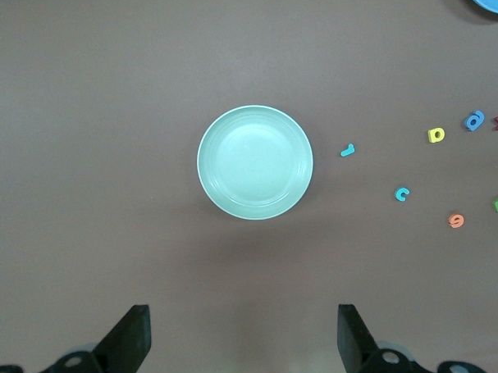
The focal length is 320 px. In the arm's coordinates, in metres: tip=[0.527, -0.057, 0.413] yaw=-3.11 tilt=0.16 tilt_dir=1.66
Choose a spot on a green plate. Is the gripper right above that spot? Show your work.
Green plate: pixel (254, 156)
Where the gripper would land: (256, 170)
Gap right in the image ≈ -0.003 m
Gap up in the image ≈ 0.024 m
Image right, in the arm's axes = (cos(yaw), sin(yaw)) = (cos(-3.11), sin(-3.11)) = (-1.000, -0.032)
Image up, in the arm's axes = (-sin(yaw), cos(yaw)) = (0.032, -1.000)
Move = gap right * image right + gap up * image up = -0.003 * (-1.000, -0.032) + 0.024 * (0.032, -1.000) = (0.004, -0.024) m
Target = tip + move = (0.527, -0.057) + (0.004, -0.024) = (0.531, -0.081) m
Length of the move = sqrt(0.004^2 + (-0.024)^2) = 0.024 m
Lined up (within 0.02 m)? 0.024 >= 0.02, so no
